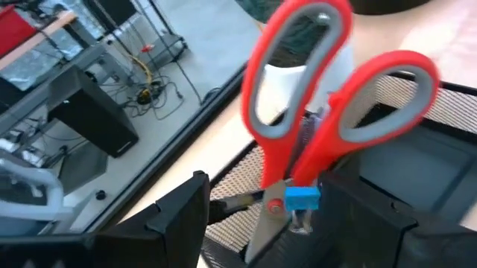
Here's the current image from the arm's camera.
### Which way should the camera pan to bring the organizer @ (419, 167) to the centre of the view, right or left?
Right

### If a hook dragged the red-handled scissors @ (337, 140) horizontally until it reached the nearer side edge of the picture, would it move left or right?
Right

